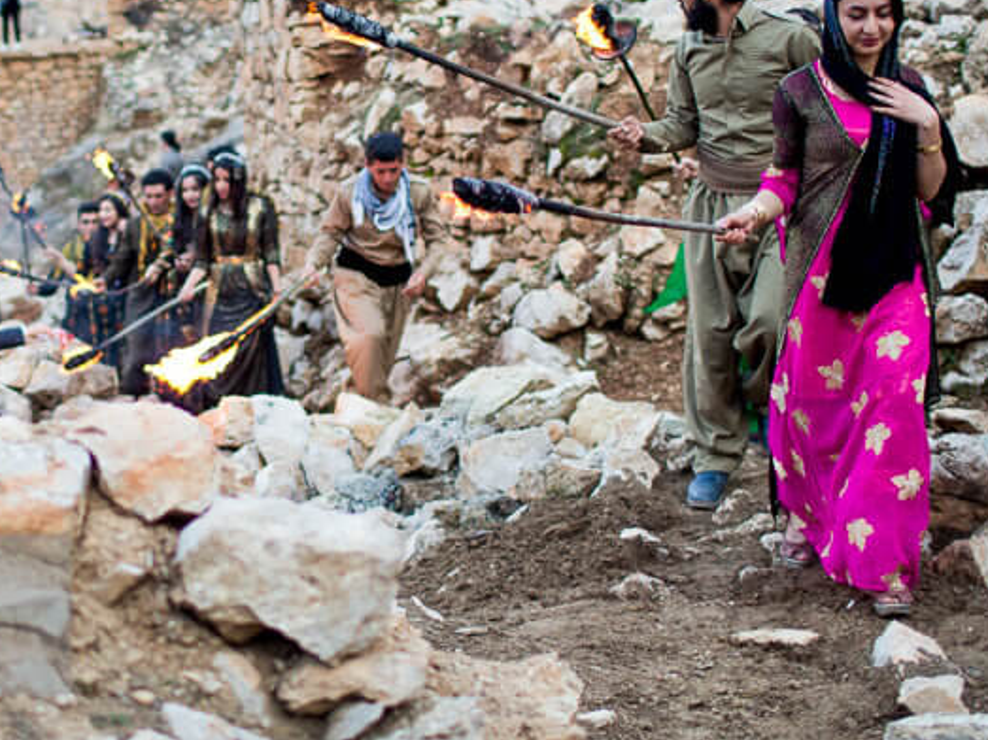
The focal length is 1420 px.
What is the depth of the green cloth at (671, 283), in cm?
543.4
